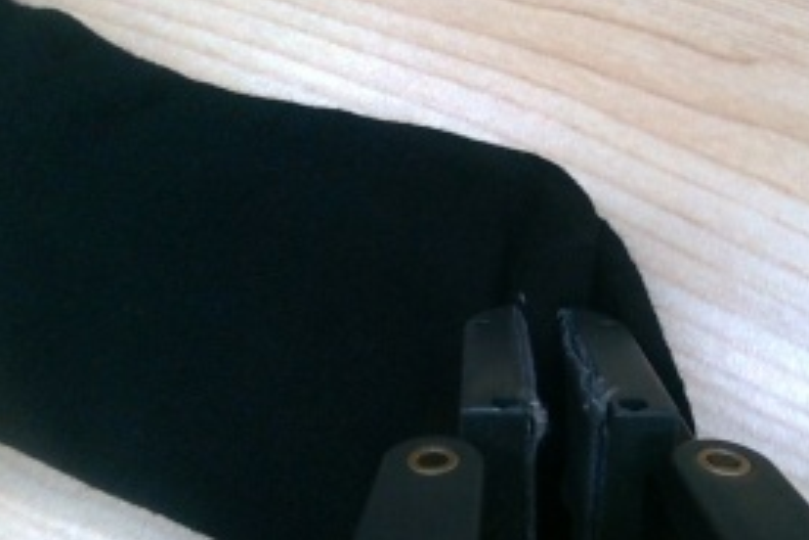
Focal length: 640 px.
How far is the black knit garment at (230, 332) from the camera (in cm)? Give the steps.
Real span ≈ 7.6 cm
Edges: (172, 518), (302, 106)
Span in the image = sqrt((302 - 172)^2 + (518 - 106)^2) = 432 px
Distance = focal length * real span / span in the image = 640 * 7.6 / 432 = 11.3 cm
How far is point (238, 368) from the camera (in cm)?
9.8
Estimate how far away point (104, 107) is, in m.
0.123
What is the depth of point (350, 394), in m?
0.097
